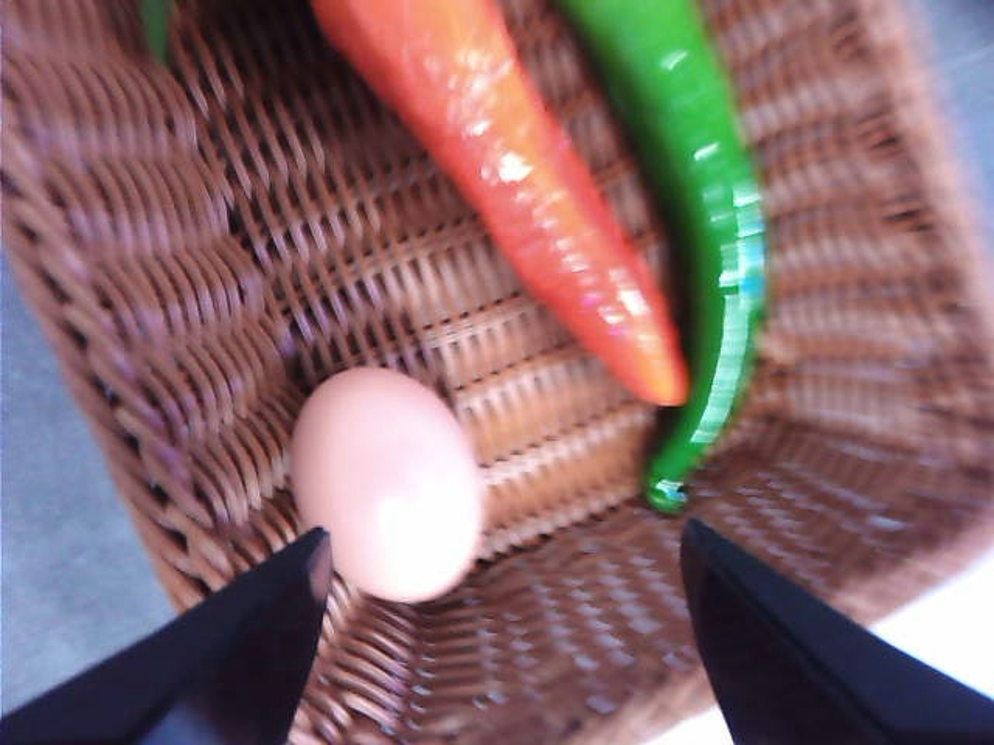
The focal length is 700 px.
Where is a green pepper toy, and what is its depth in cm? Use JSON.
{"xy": [707, 249], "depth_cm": 18.6}
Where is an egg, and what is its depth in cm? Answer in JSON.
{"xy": [385, 481], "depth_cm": 16.0}
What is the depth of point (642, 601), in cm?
17.8
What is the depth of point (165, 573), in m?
0.140
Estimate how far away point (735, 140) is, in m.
0.178
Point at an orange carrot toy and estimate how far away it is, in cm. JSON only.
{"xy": [528, 202], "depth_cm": 17.2}
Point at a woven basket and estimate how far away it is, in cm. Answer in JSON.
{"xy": [187, 280], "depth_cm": 16.2}
